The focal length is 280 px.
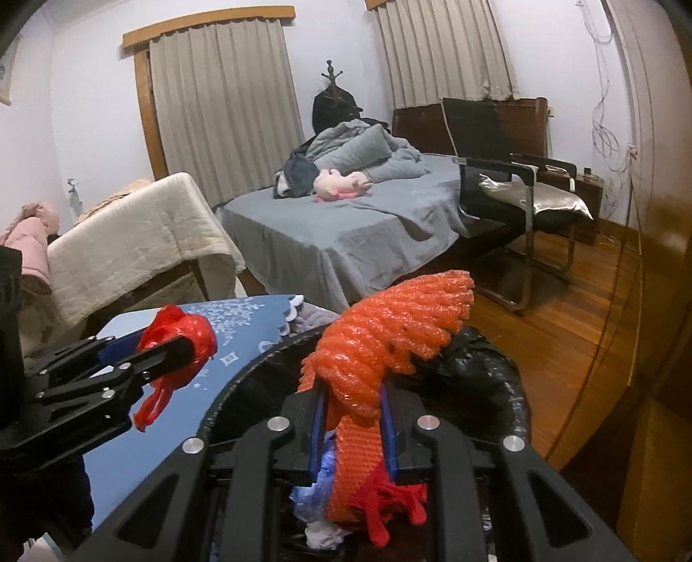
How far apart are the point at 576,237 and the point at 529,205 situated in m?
1.27

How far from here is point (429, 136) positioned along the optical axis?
8.568 ft

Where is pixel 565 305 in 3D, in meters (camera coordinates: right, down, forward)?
(1.037, 0.100, 1.040)

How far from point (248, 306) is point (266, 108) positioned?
2819 mm

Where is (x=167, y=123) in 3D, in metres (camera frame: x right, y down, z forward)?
(-1.687, -1.522, 1.968)

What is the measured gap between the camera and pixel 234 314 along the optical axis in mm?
496

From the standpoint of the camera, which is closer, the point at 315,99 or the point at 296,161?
the point at 296,161

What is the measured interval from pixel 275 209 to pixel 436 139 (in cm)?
201.3

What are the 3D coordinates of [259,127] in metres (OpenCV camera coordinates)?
(-0.904, -1.615, 2.542)

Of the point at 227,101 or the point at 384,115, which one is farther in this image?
the point at 384,115

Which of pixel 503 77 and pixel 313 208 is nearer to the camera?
pixel 313 208

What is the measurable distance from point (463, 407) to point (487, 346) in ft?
0.23

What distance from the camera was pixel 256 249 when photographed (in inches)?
63.93

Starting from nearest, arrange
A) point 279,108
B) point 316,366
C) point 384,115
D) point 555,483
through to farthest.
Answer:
1. point 555,483
2. point 316,366
3. point 279,108
4. point 384,115

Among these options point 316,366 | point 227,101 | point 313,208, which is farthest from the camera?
point 227,101

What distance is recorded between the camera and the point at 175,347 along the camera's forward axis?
14.2 cm

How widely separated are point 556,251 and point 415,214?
1.12 metres

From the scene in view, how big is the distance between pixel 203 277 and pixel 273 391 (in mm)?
664

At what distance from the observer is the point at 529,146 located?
1766 millimetres

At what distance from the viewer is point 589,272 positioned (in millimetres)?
1206

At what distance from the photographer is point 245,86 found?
227.2 cm

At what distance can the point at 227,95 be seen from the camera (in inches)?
86.81

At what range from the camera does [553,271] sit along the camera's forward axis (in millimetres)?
1267
